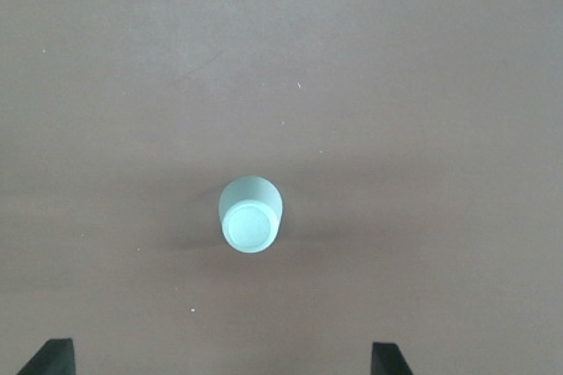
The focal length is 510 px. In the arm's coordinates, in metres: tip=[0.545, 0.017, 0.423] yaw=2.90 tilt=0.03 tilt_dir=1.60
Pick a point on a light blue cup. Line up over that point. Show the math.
Light blue cup: at (251, 201)
Spot straight below the gripper: (246, 169)
Offset right in the image ≈ 0.006 m
Offset up in the image ≈ -0.020 m
Image right, in the arm's axes = (cos(yaw), sin(yaw)) = (cos(2.90), sin(2.90)) = (-0.971, 0.239)
Image up, in the arm's axes = (-sin(yaw), cos(yaw)) = (-0.239, -0.971)
Move = offset right * image right + offset up * image up = 0.006 * (-0.971, 0.239) + (-0.020) * (-0.239, -0.971) = (-0.001, 0.021) m
Goal = tip + move = (0.545, 0.017) + (-0.001, 0.021) = (0.544, 0.038) m
Distance to move = sqrt((-0.001)^2 + 0.021^2) = 0.021 m
Lined up already (within 0.02 m)? 0.021 >= 0.02, so no
